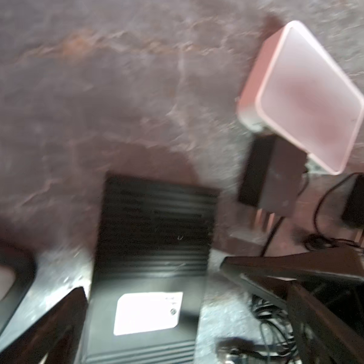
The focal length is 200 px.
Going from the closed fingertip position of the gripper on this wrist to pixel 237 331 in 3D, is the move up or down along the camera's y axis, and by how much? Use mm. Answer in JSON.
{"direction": "down", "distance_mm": 68}

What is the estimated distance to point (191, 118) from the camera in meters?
0.142

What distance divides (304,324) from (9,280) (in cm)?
13.4

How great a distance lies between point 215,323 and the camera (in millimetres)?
165

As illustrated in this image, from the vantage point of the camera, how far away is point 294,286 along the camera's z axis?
89mm

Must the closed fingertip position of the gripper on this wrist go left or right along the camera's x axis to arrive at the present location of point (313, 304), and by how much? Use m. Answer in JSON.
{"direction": "right", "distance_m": 0.049}

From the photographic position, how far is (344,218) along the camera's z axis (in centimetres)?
20.6

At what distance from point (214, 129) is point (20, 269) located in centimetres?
13.7

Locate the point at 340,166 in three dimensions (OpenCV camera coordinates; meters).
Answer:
(0.133, -0.013, 0.168)

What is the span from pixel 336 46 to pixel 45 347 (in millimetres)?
279

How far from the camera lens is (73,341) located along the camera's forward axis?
0.086 meters

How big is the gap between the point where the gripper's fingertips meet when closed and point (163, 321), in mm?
39

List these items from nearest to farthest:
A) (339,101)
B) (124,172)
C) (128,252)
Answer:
(128,252) < (124,172) < (339,101)

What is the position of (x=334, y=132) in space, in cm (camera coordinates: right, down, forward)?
(12.4, -3.7, 16.3)

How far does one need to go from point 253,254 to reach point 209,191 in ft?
0.272

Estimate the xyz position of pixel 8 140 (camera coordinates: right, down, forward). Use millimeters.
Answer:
(-90, -20, 108)

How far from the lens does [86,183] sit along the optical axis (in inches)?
4.85

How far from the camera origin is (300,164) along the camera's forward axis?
5.79 inches

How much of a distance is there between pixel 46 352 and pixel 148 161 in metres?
0.096

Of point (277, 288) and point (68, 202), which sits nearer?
point (68, 202)

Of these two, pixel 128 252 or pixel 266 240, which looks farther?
pixel 266 240

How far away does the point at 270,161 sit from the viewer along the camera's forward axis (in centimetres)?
13.8

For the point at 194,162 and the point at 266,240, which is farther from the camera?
the point at 266,240

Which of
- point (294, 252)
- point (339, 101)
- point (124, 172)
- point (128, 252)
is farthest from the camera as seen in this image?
point (294, 252)

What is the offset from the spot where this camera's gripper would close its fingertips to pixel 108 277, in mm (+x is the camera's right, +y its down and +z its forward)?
(-39, -4, 13)

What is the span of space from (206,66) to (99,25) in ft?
0.228

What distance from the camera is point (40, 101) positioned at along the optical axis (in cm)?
11.2
